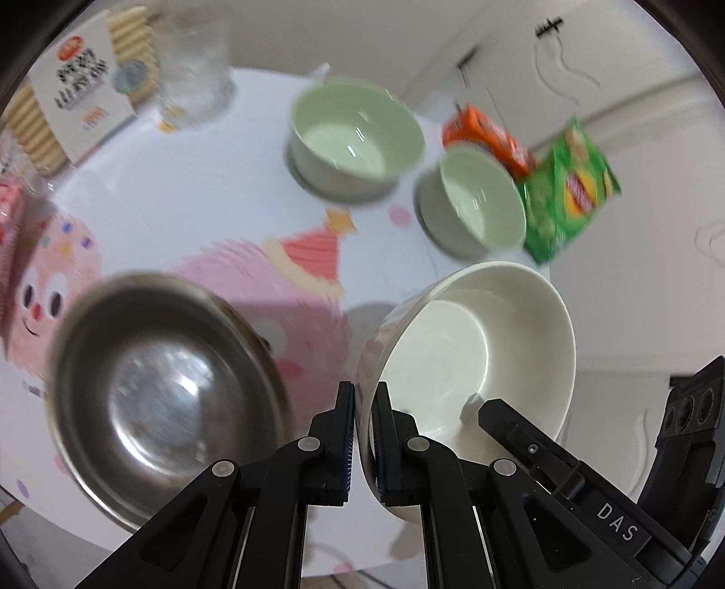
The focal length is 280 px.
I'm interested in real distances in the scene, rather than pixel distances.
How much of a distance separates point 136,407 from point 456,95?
77.79 inches

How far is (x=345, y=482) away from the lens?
65 mm

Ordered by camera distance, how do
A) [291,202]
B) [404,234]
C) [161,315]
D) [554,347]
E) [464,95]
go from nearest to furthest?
[554,347] < [161,315] < [291,202] < [404,234] < [464,95]

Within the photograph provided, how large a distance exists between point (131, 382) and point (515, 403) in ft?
0.87

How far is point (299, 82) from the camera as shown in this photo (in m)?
0.22

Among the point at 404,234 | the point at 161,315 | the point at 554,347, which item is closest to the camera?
the point at 554,347

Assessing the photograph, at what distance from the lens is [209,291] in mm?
183

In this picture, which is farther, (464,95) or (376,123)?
(464,95)

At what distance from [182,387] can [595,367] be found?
1.12 meters

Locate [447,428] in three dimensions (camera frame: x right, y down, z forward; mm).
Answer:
(49, 68, 150)

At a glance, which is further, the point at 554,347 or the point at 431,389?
the point at 431,389

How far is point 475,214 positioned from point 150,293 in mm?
324

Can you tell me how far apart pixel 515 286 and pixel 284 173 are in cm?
20.3

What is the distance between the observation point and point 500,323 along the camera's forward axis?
0.448 ft

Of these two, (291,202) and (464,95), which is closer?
(291,202)

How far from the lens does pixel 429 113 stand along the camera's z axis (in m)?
1.20

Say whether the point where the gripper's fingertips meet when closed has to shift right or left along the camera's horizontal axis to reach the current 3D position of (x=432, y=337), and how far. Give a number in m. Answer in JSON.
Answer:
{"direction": "right", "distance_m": 0.036}

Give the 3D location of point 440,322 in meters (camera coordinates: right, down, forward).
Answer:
(0.040, 0.005, 0.144)

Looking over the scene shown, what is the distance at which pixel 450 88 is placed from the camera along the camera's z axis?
1.29 meters

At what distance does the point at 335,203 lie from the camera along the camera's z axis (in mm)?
229

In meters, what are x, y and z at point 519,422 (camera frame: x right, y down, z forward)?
(0.078, 0.055, 0.117)

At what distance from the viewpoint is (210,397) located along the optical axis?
17.5 centimetres

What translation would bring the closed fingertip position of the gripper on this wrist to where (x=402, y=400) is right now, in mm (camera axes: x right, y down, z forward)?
(20, 12, 11)

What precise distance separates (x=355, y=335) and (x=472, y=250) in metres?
0.13

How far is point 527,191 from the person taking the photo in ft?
0.86

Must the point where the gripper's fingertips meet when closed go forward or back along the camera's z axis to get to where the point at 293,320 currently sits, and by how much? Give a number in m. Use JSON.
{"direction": "forward", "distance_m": 0.077}

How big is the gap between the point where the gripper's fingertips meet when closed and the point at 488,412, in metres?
0.07
